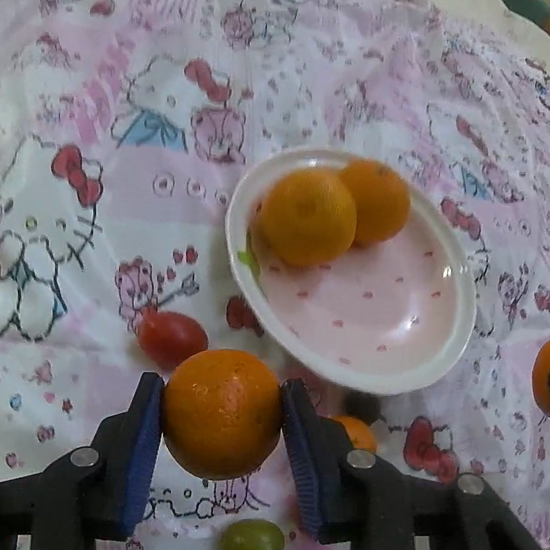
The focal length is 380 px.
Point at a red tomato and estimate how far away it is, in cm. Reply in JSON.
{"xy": [169, 336], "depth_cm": 19.6}
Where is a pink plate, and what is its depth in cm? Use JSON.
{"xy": [380, 320], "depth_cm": 25.2}
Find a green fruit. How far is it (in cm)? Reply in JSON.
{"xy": [251, 541], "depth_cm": 16.0}
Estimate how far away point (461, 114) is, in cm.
36.5
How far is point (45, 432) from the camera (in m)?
0.17
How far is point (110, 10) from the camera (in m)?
0.31
